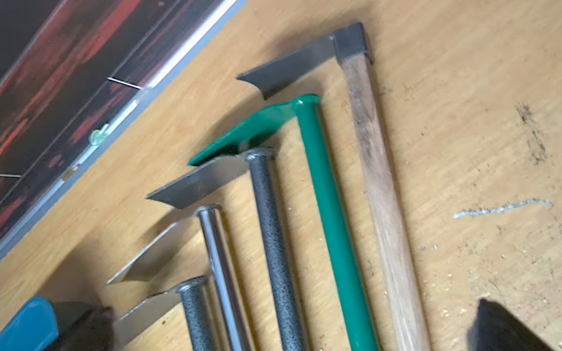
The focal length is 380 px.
Measured from the camera, the point at [9, 3] is 0.372 meters away.
The distance between the lens and the point at [223, 118] is 0.448 meters.
Relative to the camera, the point at [273, 50] sits at a depth of 0.422 meters.
The point at [34, 114] appears at a camera distance of 0.509 meters.
